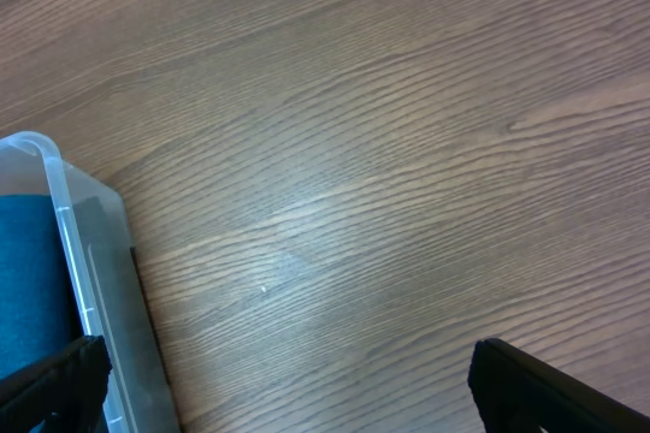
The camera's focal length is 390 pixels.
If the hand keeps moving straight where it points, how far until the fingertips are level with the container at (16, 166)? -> 25.8 cm.
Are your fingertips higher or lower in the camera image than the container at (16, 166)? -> Lower.
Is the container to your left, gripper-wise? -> Yes.
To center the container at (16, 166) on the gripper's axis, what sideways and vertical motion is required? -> Left 24.5 cm; down 3.3 cm.
